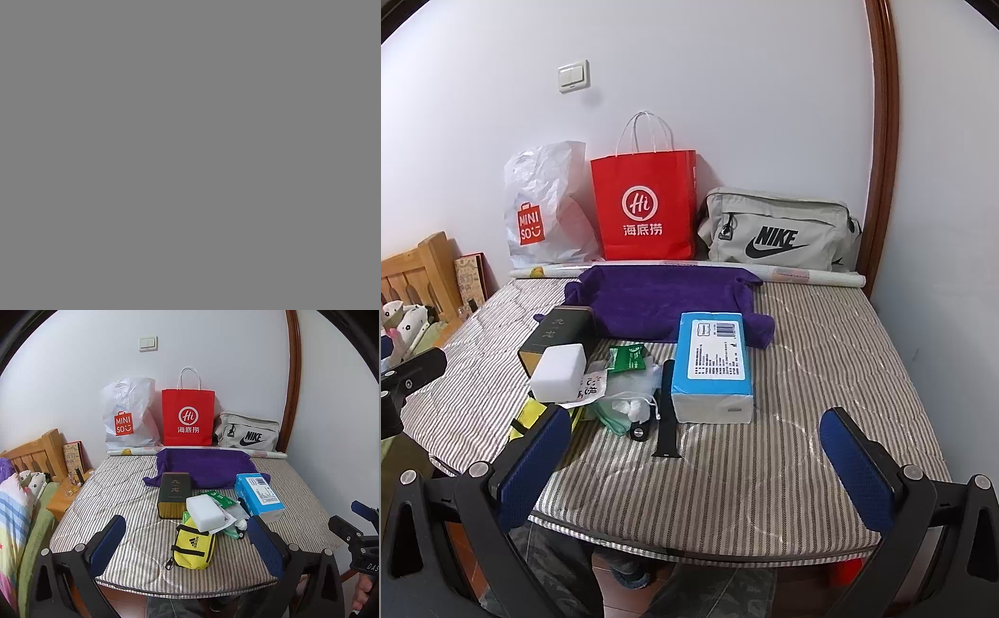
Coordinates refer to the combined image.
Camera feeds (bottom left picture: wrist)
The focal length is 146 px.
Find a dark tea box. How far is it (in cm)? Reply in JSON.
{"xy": [175, 493], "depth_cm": 33.6}
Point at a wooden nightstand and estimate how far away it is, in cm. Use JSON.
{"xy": [64, 497], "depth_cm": 59.3}
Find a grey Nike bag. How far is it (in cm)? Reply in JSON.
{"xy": [247, 434], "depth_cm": 62.3}
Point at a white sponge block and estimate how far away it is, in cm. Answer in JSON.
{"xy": [205, 514], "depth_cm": 25.9}
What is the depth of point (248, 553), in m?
0.271
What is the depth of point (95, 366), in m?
0.488
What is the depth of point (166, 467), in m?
0.494
